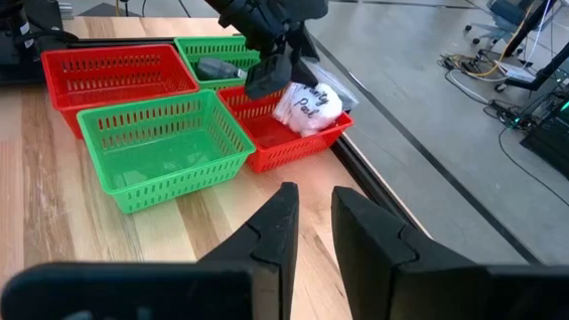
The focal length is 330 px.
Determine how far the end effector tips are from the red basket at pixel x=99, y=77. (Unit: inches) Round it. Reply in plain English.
The separation between the fingertips and the red basket at pixel x=99, y=77 measures 17 inches.
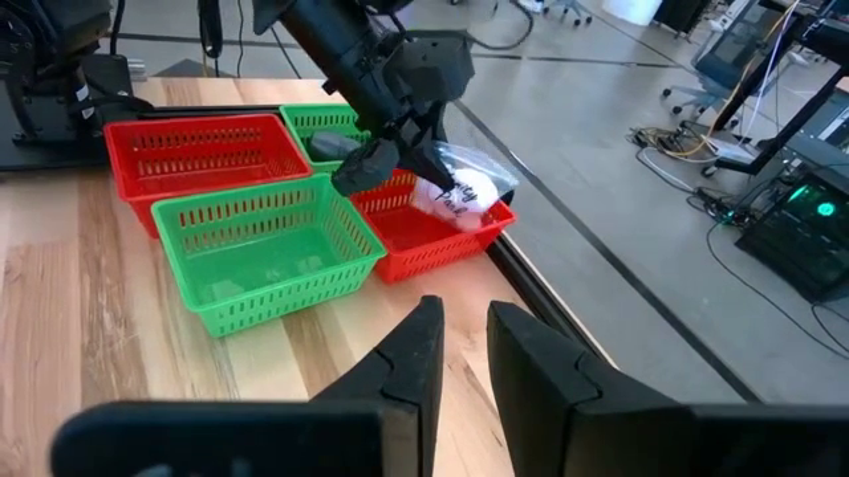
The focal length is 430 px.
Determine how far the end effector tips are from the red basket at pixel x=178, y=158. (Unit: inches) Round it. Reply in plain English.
The separation between the fingertips and the red basket at pixel x=178, y=158 measures 17 inches.
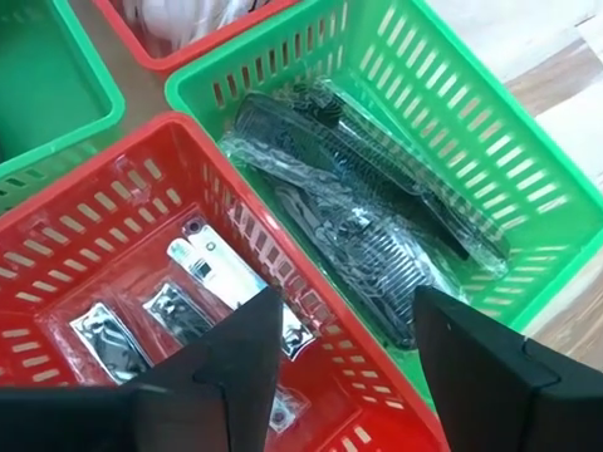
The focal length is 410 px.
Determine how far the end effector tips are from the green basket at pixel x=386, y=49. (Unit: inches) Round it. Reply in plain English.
The separation between the fingertips and the green basket at pixel x=386, y=49 measures 5 inches.
